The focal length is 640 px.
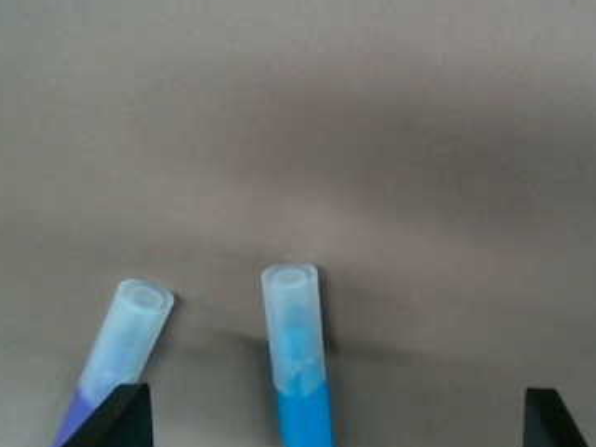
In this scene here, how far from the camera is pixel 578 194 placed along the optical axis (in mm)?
165

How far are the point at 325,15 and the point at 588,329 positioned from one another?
4.62 inches

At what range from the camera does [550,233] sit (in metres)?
0.170

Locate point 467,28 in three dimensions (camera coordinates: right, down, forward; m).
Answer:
(0.042, -0.049, 0.152)

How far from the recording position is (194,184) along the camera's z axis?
17.6 cm

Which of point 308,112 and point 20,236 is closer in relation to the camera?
point 308,112

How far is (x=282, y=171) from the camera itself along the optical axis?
172 mm

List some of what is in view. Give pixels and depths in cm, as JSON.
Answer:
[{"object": "purple marker", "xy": [118, 343], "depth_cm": 18.7}]

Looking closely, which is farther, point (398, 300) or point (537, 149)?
point (398, 300)

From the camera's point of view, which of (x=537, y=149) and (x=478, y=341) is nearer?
(x=537, y=149)

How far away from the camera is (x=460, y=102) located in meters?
0.159

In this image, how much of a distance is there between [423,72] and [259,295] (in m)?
0.078

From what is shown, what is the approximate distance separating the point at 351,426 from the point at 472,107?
105 mm

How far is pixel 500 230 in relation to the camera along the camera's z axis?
0.171 m

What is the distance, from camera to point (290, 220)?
0.177 meters

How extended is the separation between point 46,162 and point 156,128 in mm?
32

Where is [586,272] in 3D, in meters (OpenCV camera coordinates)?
(0.082, 0.014, 0.173)

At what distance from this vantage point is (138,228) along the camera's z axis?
183 millimetres
